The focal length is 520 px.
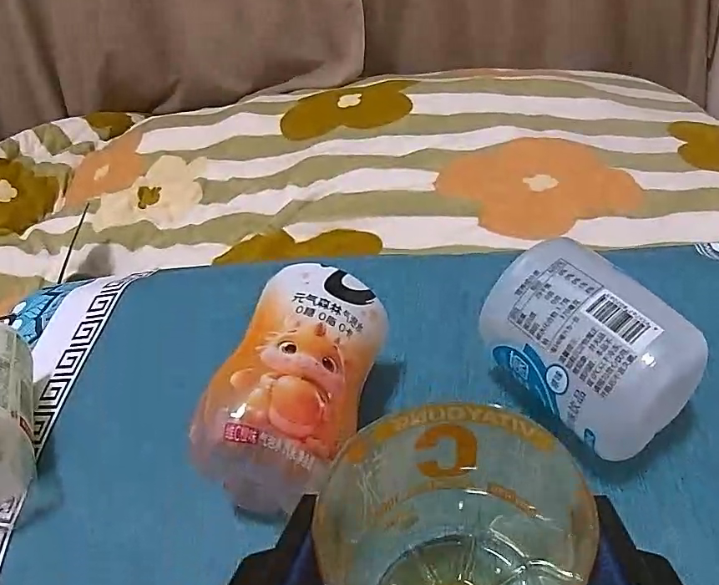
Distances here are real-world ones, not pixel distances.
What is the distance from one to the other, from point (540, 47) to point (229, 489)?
4.447 ft

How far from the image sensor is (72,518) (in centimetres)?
20.3

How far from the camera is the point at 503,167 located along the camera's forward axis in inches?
29.08

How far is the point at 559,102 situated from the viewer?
90.2 cm

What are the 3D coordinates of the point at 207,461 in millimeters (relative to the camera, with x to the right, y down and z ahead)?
(-55, 57, 169)

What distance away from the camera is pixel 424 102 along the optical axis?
0.937 metres

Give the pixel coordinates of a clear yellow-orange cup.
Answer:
(458, 553)

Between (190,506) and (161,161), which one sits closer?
(190,506)

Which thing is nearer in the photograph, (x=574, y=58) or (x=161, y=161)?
(x=161, y=161)

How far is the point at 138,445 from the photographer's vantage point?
0.230m

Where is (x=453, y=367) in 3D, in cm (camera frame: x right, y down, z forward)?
(4.3, 3.4, 23.0)

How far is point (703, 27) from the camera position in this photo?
0.985 meters

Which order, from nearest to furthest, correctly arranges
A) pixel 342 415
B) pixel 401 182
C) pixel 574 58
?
1. pixel 342 415
2. pixel 401 182
3. pixel 574 58

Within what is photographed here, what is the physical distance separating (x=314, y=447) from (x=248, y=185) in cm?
75.3

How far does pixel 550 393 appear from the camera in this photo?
17.2 centimetres

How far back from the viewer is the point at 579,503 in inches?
3.66

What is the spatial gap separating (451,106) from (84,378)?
819mm

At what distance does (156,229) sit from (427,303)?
669mm
